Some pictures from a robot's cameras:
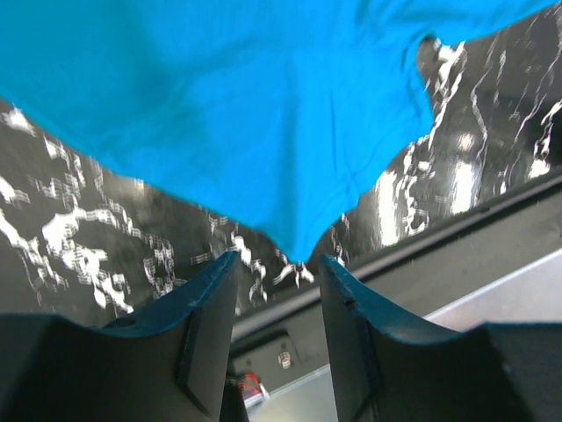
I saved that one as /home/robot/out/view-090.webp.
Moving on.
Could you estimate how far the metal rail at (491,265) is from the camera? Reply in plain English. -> The metal rail at (491,265) is at a depth of 0.436 m.
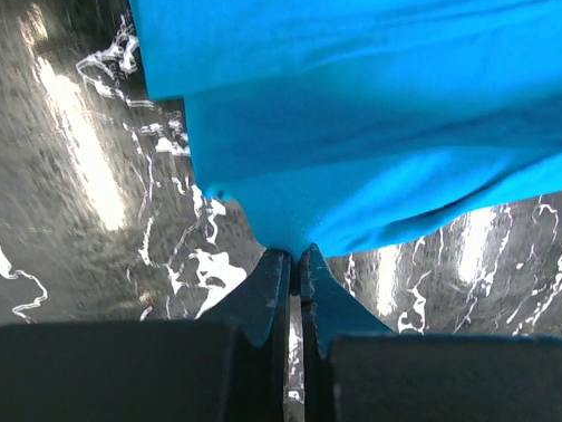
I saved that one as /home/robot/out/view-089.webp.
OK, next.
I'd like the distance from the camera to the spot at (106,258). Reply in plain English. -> The spot at (106,258) lies at roughly 0.211 m from the camera.
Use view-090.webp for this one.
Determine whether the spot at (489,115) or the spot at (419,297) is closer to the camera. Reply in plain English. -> Of the spot at (419,297) and the spot at (489,115), the one nearer the lens is the spot at (489,115).
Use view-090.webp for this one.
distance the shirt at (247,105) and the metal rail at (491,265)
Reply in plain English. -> The actual distance between the shirt at (247,105) and the metal rail at (491,265) is close to 0.389 m.
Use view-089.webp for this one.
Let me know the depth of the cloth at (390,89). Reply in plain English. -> From where the picture was taken, the cloth at (390,89) is about 0.205 m away.
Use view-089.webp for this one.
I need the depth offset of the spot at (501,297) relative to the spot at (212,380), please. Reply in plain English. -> The distance from the camera to the spot at (501,297) exceeds that to the spot at (212,380) by 0.327 m.
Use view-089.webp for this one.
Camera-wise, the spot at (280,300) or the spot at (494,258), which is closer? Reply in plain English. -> Between the spot at (280,300) and the spot at (494,258), the lens is nearest to the spot at (280,300).
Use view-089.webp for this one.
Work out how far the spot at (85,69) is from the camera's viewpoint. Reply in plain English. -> In camera coordinates, the spot at (85,69) has a depth of 0.162 m.
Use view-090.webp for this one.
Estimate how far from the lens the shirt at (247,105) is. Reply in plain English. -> The camera is separated from the shirt at (247,105) by 0.216 m.
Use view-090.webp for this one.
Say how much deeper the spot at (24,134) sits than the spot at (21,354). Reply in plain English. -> The extra depth of the spot at (24,134) over the spot at (21,354) is 0.154 m.
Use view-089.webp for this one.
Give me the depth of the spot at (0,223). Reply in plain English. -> Measured from the camera, the spot at (0,223) is 0.184 m away.
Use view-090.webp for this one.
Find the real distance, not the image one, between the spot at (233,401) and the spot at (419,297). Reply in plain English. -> The estimated distance from the spot at (419,297) to the spot at (233,401) is 0.245 m.
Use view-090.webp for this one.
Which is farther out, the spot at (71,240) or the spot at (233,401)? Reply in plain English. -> Of the spot at (71,240) and the spot at (233,401), the one farther from the camera is the spot at (233,401).
